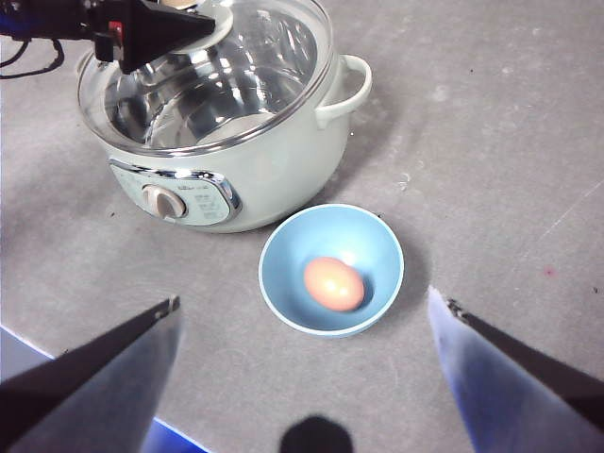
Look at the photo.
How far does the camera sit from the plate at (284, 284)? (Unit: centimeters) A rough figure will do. 38 cm
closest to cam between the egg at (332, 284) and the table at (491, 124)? the egg
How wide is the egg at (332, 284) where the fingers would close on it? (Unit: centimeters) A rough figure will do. 4 cm
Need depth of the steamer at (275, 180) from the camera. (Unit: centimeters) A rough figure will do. 37 cm
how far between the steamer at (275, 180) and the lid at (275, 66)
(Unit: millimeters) 172 mm
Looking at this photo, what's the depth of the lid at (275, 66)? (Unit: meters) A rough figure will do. 0.48 m
